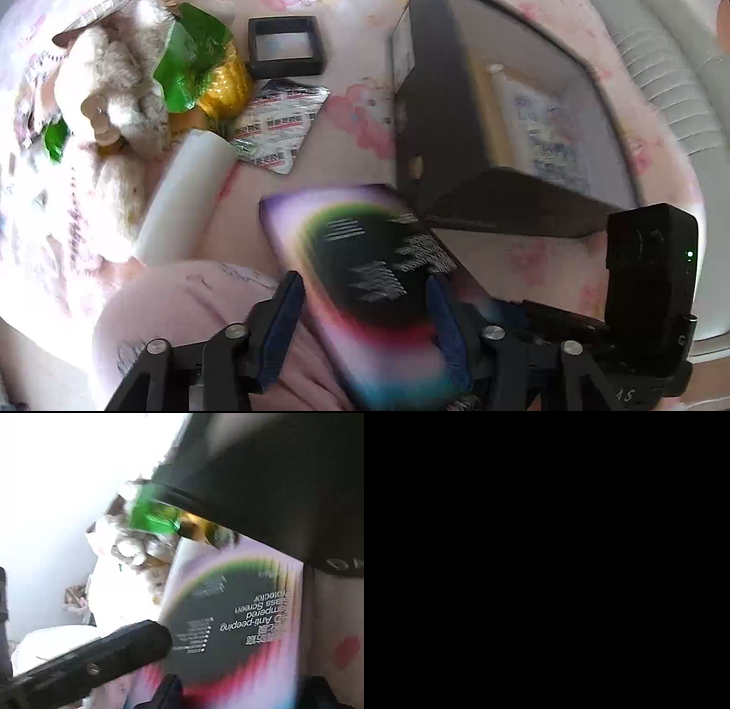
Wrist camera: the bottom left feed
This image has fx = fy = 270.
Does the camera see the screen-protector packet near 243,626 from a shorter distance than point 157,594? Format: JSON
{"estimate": true}

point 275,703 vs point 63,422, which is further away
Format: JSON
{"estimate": "point 63,422"}

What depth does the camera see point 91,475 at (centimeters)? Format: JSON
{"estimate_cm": 207}

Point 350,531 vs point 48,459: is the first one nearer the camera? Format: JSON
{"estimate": true}

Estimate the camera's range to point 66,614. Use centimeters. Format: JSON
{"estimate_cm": 210}

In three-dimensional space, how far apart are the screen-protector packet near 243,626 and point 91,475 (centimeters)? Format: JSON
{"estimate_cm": 223}

